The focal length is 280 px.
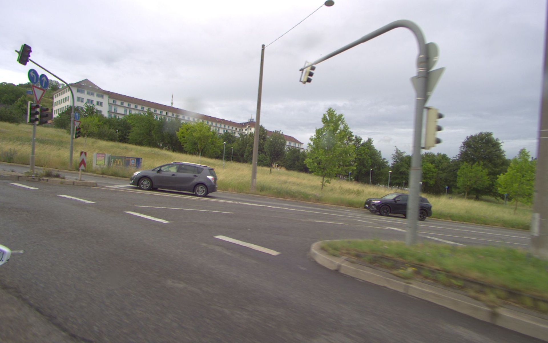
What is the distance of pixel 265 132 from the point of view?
260ft

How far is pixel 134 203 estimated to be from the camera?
9.20 m

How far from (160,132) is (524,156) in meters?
67.5

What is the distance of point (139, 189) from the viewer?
14578mm

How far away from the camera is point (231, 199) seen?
15.9 m

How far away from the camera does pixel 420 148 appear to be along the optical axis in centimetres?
603

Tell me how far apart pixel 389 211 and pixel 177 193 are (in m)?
13.6

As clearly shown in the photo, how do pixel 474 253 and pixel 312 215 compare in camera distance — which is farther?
pixel 312 215

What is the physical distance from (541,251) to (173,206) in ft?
32.9

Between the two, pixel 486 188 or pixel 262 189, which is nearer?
pixel 262 189

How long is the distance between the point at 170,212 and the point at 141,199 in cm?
247

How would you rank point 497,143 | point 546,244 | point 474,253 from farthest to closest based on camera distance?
1. point 497,143
2. point 546,244
3. point 474,253

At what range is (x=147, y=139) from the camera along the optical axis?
71.2 m

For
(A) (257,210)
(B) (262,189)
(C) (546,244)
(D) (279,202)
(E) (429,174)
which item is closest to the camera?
(C) (546,244)

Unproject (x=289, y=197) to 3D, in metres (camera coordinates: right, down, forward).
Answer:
(1.05, 1.30, 21.21)

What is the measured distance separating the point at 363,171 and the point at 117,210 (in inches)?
2362

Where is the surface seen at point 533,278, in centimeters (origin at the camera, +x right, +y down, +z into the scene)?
(405, 149, 441)

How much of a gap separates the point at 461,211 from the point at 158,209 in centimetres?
2710

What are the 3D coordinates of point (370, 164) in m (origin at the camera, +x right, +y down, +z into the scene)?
(21.24, -3.15, 62.97)

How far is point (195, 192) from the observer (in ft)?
48.1

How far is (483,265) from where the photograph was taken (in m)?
4.57

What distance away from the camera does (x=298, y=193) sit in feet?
71.2
